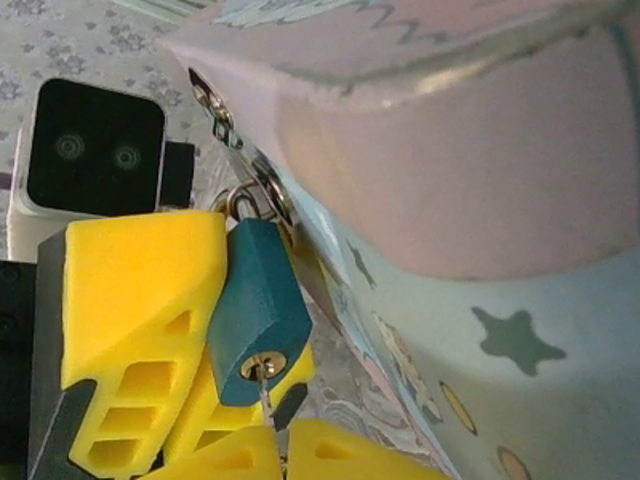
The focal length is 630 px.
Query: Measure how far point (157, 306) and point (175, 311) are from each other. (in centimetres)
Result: Roughly 0.3 cm in a straight line.
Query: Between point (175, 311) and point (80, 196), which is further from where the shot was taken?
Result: Probably point (80, 196).
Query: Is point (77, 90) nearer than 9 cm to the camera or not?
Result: Nope.
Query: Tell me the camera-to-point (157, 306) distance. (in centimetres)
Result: Roughly 11.1 cm.
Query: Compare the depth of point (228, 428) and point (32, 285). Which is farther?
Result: Point (32, 285) is more distant.
